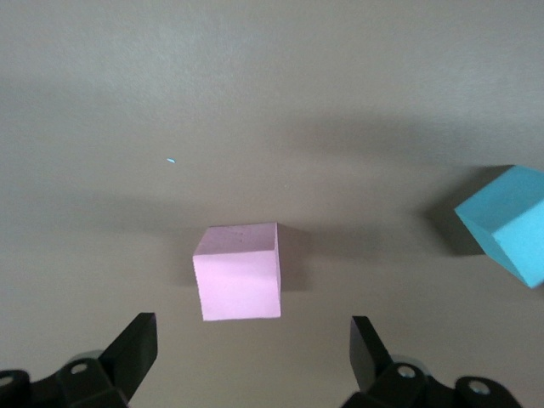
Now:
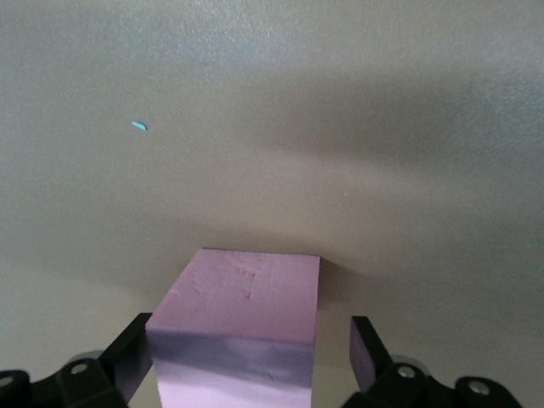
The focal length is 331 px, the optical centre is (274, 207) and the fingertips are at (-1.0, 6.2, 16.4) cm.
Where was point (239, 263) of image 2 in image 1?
[232, 230]
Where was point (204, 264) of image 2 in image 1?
[213, 233]
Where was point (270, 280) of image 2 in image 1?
[251, 234]
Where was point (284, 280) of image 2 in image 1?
[258, 233]
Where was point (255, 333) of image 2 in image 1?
[248, 250]
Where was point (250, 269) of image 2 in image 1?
[239, 231]
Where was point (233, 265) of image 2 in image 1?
[229, 231]
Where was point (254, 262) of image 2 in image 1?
[241, 228]
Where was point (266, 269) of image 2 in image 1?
[248, 230]
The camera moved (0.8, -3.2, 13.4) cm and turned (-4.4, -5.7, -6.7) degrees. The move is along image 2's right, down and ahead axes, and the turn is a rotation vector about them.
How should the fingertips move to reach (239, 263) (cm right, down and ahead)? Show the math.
In image 1: (232, 230)
Lens distortion: small
Corrected for the turn = (232, 230) rotated by (4.4, 5.7, 6.7) degrees = (264, 201)
Shift in y = 201 - 263 = -62 px
Pixels from centre = 201 - 207 = -6 px
Depth = (focal length × move down - pixels from centre × move ahead) / shift = (331 × (-3.2) - (-6) × 13.4) / (-62) = (-1059.2 - (-80.4)) / (-62) = -978.8 / (-62) = 15.8 cm
Right of the camera = (x - centre x) × depth / focal length = (239 - 274) × 15.8 / 331 = -1.7 cm
Down from the camera = (y - centre y) × depth / focal length = (263 - 207) × 15.8 / 331 = 2.7 cm
From the fingertips = (right, down, depth) - fingertips = (-1.7, 2.7, 15.8) - (-1.0, 6.2, 16.4) = (-0.7, -3.5, -0.6) cm
If I closed now, would that point be between the fingertips? no
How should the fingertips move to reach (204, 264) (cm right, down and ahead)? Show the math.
In image 1: (213, 233)
Lens distortion: small
Corrected for the turn = (213, 233) rotated by (4.4, 5.7, 6.7) degrees = (245, 202)
Shift in y = 202 - 264 = -62 px
Pixels from centre = 202 - 207 = -5 px
Depth = (focal length × move down - pixels from centre × move ahead) / shift = (331 × (-3.2) - (-5) × 13.4) / (-62) = (-1059.2 - (-67)) / (-62) = -992.2 / (-62) = 16.0 cm
Right of the camera = (x - centre x) × depth / focal length = (204 - 274) × 16.0 / 331 = -3.4 cm
Down from the camera = (y - centre y) × depth / focal length = (264 - 207) × 16.0 / 331 = 2.8 cm
From the fingertips = (right, down, depth) - fingertips = (-3.4, 2.8, 16.0) - (-1.0, 6.2, 16.4) = (-2.4, -3.4, -0.4) cm
If I closed now, would that point be between the fingertips? no
